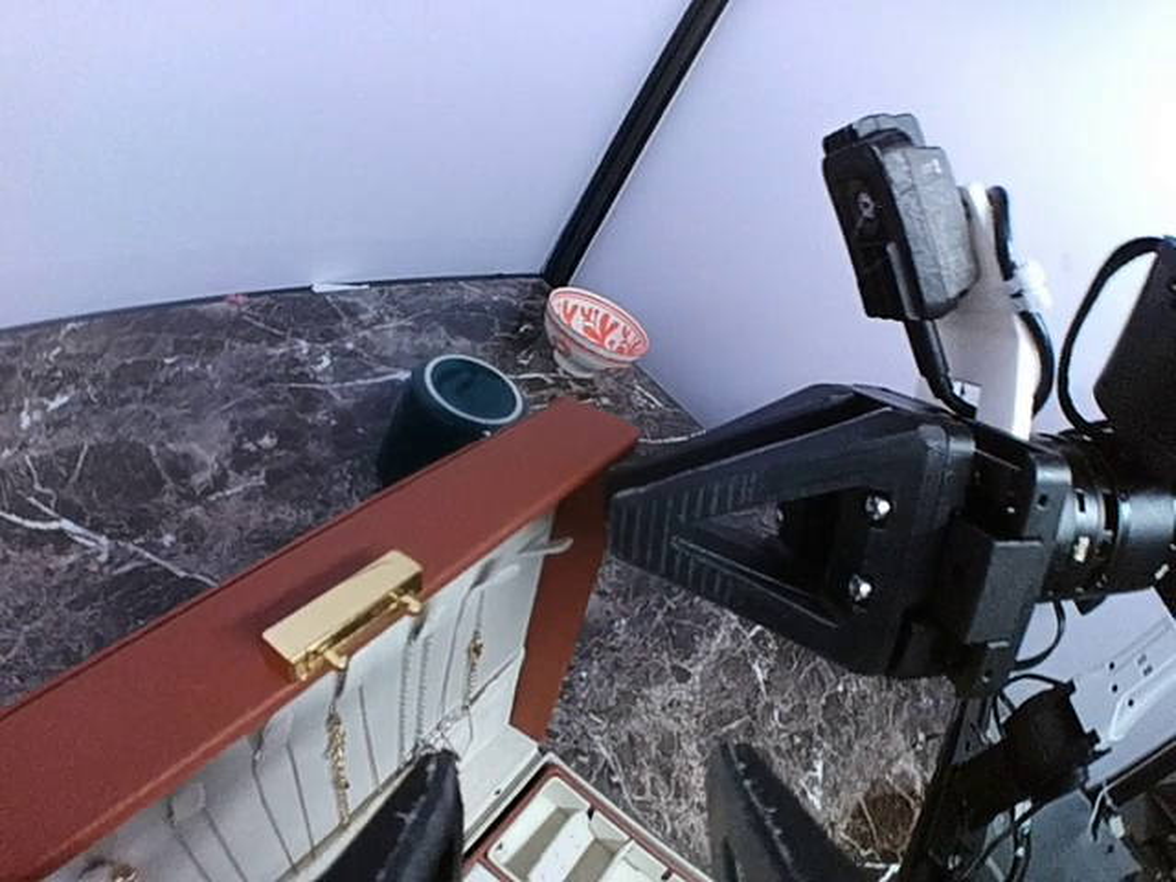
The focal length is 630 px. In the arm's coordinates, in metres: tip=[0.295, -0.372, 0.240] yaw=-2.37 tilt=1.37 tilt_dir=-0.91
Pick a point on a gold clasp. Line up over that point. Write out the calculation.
Gold clasp: pixel (340, 616)
Spot straight below the gripper: below the image
Offset right in the image: about -0.044 m
Offset up in the image: about 0.019 m
Image right, in the arm's axes = (cos(yaw), sin(yaw)) = (cos(-2.37), sin(-2.37)) = (-0.717, -0.697)
Image up, in the arm's axes = (-sin(yaw), cos(yaw)) = (0.697, -0.717)
Move = offset right * image right + offset up * image up = -0.044 * (-0.717, -0.697) + 0.019 * (0.697, -0.717) = (0.045, 0.017) m
New position = tip + move = (0.295, -0.372) + (0.045, 0.017) = (0.340, -0.355) m
Length of the move = sqrt(0.045^2 + 0.017^2) = 0.048 m
Already lined up (within 0.02 m)? 0.048 >= 0.02, so no
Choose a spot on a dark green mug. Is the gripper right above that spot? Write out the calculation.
Dark green mug: pixel (452, 410)
Spot straight below the gripper: below the image
Offset right in the image: about -0.017 m
Offset up in the image: about 0.276 m
Image right, in the arm's axes = (cos(yaw), sin(yaw)) = (cos(-2.37), sin(-2.37)) = (-0.717, -0.697)
Image up, in the arm's axes = (-sin(yaw), cos(yaw)) = (0.697, -0.717)
Move = offset right * image right + offset up * image up = -0.017 * (-0.717, -0.697) + 0.276 * (0.697, -0.717) = (0.205, -0.186) m
New position = tip + move = (0.295, -0.372) + (0.205, -0.186) = (0.500, -0.558) m
Length of the move = sqrt(0.205^2 + (-0.186)^2) = 0.277 m
Lined up (within 0.02 m)? 0.277 >= 0.02, so no
